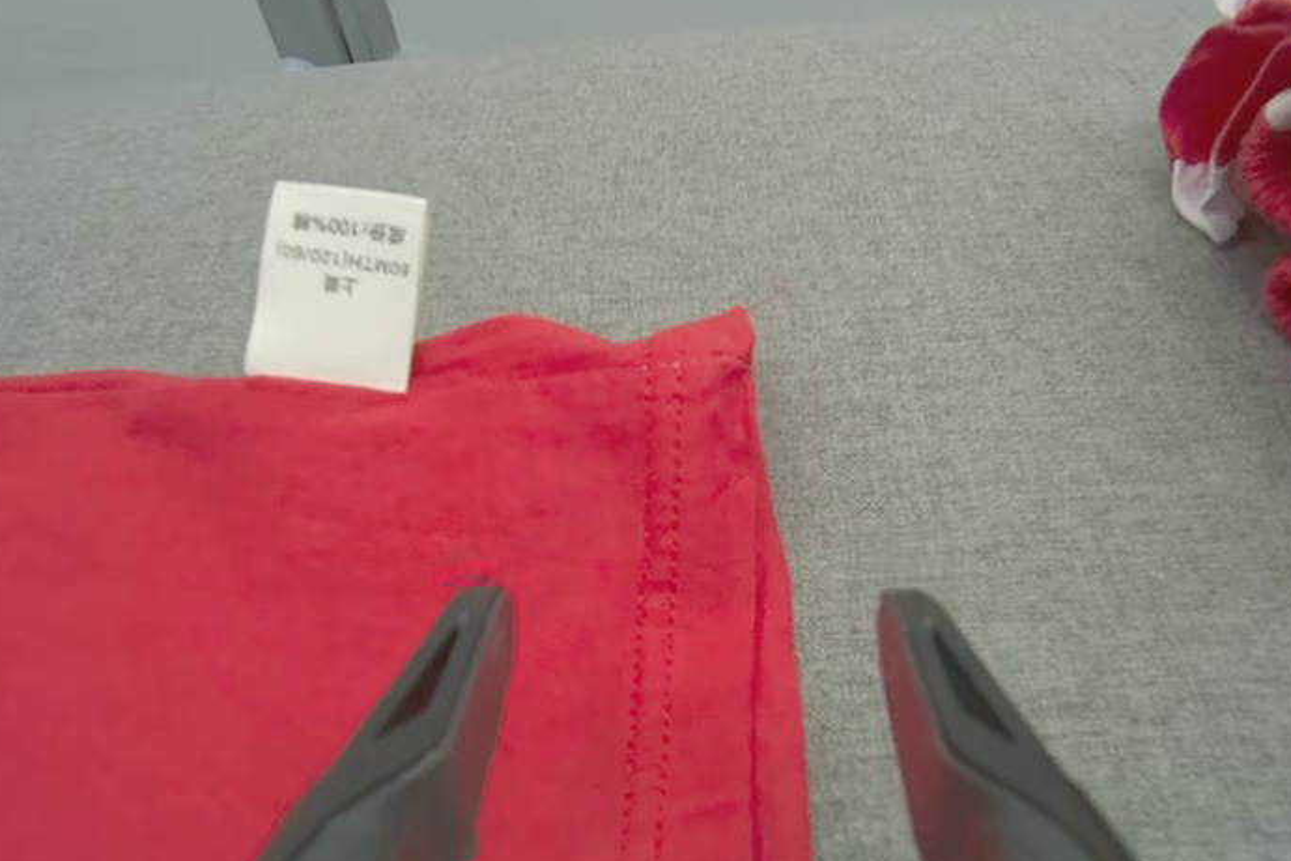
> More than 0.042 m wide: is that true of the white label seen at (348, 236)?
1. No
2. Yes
1
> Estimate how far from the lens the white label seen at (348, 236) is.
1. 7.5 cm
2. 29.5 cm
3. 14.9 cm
3
